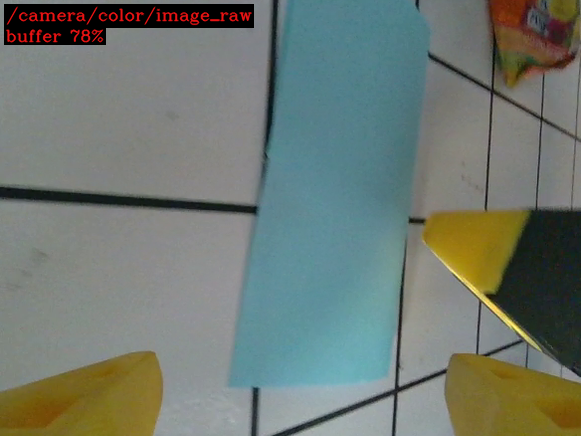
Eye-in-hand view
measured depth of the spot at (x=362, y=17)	19.9 centimetres
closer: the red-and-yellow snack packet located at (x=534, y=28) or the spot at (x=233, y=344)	the spot at (x=233, y=344)
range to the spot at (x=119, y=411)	7.3 centimetres
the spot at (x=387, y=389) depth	22.2 centimetres
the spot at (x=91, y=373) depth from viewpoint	7.8 centimetres
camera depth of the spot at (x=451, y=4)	25.1 centimetres
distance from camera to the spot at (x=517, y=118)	32.2 centimetres
